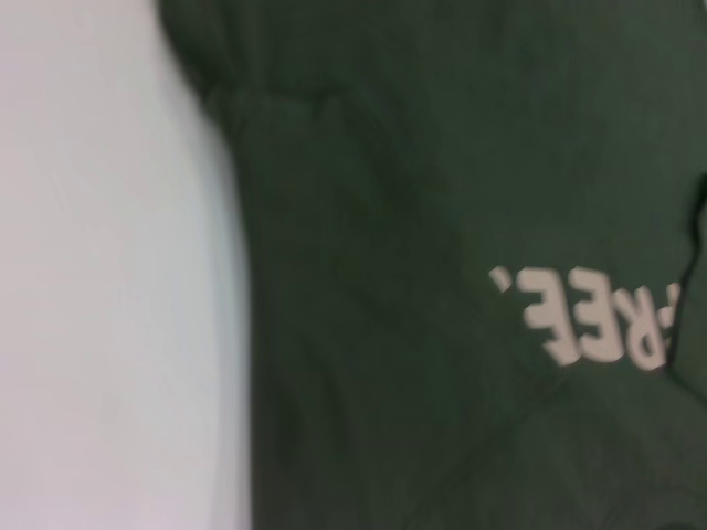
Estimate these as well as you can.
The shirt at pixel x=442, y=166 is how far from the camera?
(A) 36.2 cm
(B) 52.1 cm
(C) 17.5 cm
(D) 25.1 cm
A
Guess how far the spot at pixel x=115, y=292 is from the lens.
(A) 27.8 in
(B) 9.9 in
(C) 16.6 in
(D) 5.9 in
B
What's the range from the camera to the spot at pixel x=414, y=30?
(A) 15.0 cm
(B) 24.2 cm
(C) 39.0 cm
C
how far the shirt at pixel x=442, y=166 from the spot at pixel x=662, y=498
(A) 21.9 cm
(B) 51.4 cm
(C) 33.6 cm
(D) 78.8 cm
A
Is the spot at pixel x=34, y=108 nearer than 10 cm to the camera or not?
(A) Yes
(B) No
B
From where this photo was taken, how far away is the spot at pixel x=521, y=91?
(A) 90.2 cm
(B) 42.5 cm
B
